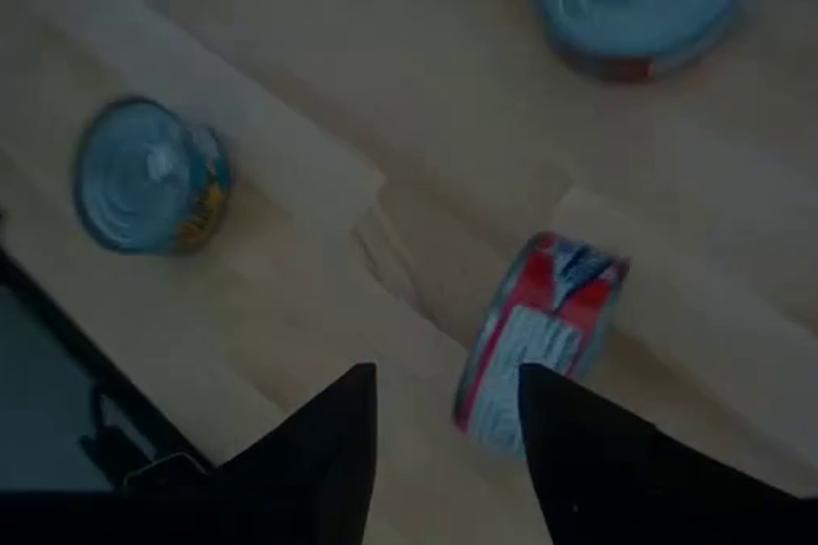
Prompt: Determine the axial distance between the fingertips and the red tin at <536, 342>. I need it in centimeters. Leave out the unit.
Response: 4.9

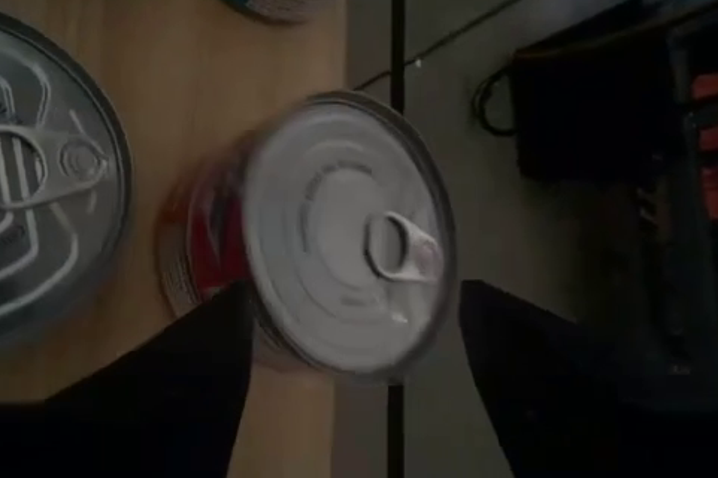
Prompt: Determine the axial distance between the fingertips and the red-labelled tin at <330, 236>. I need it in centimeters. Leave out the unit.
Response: 2.5

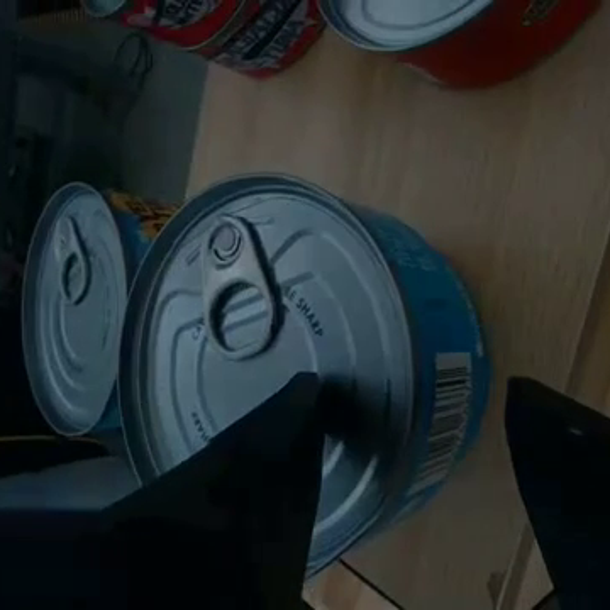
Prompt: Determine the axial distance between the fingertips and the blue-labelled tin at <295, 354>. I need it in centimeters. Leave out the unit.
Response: 1.2

